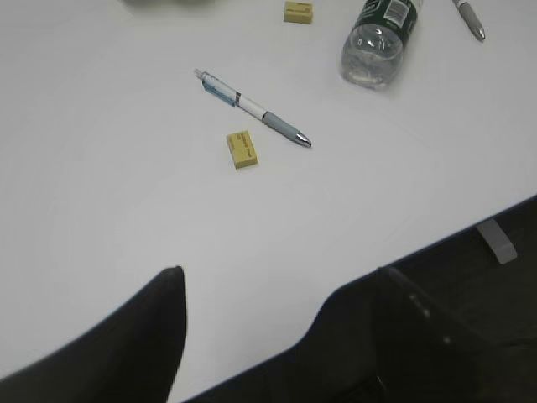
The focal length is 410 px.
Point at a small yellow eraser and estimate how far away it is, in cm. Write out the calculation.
Location: (239, 142)
Edges: (236, 133), (247, 166)
Span in pixels = sqrt((247 - 236)^2 + (166 - 133)^2) = 35 px
Actual span ≈ 3.3 cm
Distance from the camera = focal length * actual span / span in pixels = 410 * 3.3 / 35 = 38.7 cm
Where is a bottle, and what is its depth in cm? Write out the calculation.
Location: (373, 49)
Edges: (352, 29), (404, 47)
Span in pixels = sqrt((404 - 352)^2 + (47 - 29)^2) = 55 px
Actual span ≈ 5.4 cm
Distance from the camera = focal length * actual span / span in pixels = 410 * 5.4 / 55 = 40.3 cm
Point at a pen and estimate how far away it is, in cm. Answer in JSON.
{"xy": [213, 86], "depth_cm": 42.1}
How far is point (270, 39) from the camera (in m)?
0.465
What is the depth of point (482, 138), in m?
0.407
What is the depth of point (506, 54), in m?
0.462
